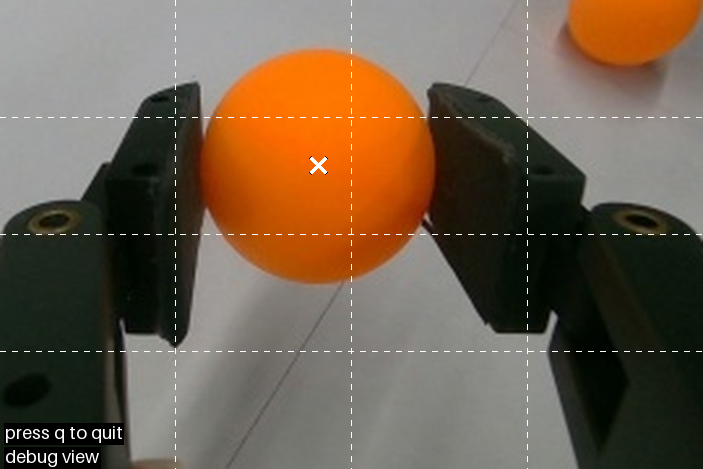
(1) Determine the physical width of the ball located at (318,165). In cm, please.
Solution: 4.0
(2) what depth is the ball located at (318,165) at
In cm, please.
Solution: 8.9
